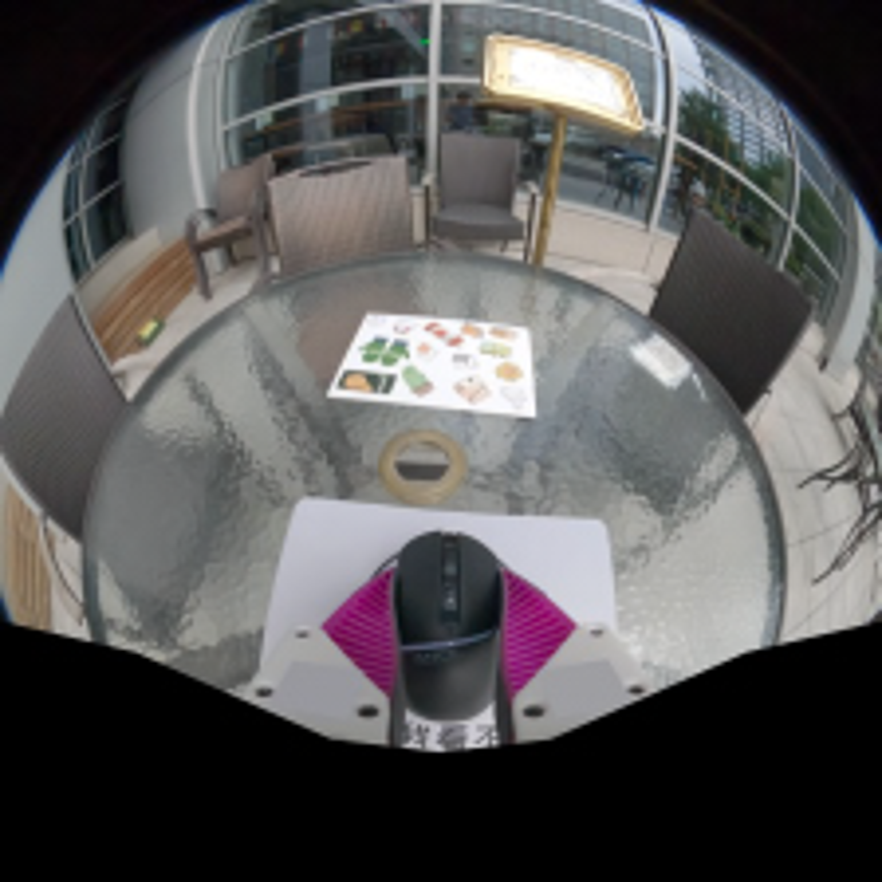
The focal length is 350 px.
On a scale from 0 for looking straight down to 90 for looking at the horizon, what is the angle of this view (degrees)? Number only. 36
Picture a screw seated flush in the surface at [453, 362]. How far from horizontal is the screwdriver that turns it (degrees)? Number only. 89
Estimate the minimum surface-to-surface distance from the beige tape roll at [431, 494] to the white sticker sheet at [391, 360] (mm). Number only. 37
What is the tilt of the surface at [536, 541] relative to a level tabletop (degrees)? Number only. 1
